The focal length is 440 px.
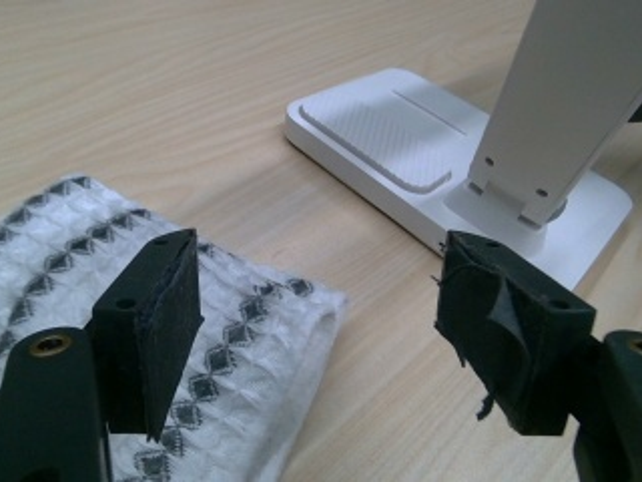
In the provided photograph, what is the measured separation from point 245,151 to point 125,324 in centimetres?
19.0

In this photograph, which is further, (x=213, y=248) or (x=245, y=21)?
(x=245, y=21)

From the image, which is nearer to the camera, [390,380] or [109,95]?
[390,380]

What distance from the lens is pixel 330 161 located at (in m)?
0.23

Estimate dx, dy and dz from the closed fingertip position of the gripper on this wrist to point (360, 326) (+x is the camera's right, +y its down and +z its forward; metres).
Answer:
(0.015, 0.029, 0.068)

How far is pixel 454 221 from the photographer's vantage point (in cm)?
20.7

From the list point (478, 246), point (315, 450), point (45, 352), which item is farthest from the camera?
point (315, 450)

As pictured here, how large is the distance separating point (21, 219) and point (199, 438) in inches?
4.29

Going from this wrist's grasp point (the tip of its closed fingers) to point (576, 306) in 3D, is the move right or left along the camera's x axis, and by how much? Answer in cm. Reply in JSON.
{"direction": "right", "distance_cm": 4.0}

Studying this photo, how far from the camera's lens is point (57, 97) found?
0.806 feet

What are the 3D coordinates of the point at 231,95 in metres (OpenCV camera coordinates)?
(-0.059, -0.095, 0.280)

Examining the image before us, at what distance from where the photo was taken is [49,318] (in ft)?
0.45

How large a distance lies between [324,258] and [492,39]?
0.33 meters

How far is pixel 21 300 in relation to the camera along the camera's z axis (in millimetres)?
137

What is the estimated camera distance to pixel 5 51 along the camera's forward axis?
0.883 feet

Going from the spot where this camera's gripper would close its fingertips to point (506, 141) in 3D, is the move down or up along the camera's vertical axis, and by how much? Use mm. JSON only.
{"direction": "up", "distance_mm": 46}

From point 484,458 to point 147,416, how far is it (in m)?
0.13

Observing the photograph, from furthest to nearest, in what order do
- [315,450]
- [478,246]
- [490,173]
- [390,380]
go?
[490,173]
[390,380]
[315,450]
[478,246]

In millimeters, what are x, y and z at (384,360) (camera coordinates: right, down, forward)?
(25, 47, 175)

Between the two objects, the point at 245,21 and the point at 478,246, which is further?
the point at 245,21

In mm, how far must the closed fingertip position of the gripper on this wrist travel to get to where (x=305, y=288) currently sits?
62

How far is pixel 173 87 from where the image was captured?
0.898ft

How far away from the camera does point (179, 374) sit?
8.5 cm

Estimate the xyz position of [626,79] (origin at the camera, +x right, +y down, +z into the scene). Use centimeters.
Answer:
(9.1, -4.8, 13.7)

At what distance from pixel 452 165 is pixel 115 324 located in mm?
208

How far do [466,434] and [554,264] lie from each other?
9.0cm

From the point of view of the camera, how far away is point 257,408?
138 mm
